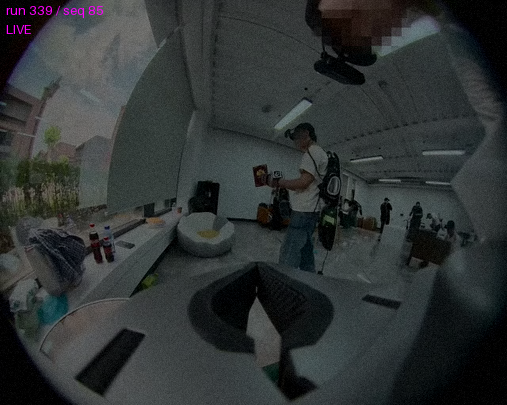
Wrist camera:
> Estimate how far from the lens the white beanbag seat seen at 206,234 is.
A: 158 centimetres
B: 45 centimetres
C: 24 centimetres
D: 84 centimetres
A
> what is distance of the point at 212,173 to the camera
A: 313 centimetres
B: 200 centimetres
A
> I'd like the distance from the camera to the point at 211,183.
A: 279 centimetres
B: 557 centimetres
A
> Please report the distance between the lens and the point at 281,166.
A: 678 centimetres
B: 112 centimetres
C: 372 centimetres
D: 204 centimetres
C
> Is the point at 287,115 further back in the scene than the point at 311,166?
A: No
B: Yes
B
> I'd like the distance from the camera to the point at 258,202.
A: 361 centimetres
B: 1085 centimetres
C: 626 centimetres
A
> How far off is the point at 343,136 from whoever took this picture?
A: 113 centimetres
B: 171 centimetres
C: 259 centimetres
C
